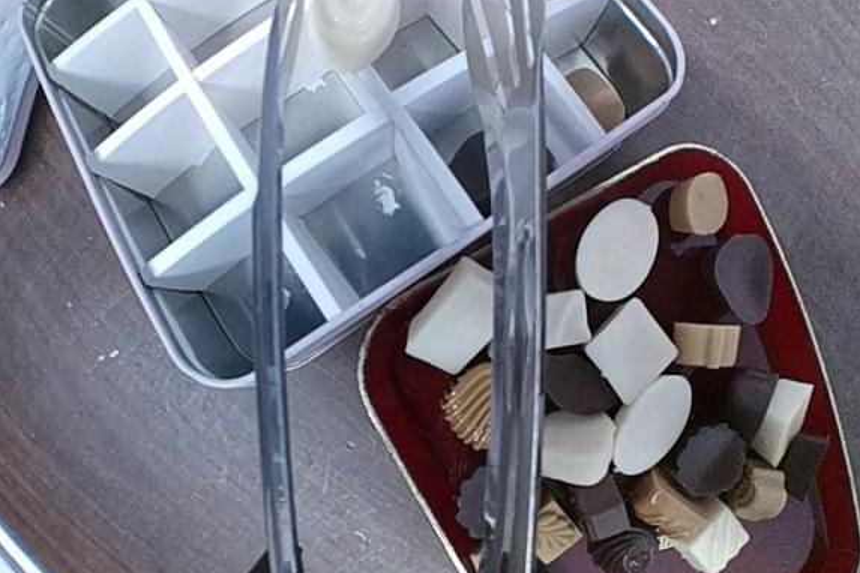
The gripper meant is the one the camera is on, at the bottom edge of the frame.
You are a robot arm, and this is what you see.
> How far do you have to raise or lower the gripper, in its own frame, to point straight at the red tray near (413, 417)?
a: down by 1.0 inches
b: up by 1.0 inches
a
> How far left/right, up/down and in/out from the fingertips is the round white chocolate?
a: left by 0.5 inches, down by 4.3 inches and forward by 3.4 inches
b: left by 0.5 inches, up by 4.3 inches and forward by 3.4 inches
b
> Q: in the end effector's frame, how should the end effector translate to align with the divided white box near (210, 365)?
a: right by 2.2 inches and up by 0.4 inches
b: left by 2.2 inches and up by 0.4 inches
b
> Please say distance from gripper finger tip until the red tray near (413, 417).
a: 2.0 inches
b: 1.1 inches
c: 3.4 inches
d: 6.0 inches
c
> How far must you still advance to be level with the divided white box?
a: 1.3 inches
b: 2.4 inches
b
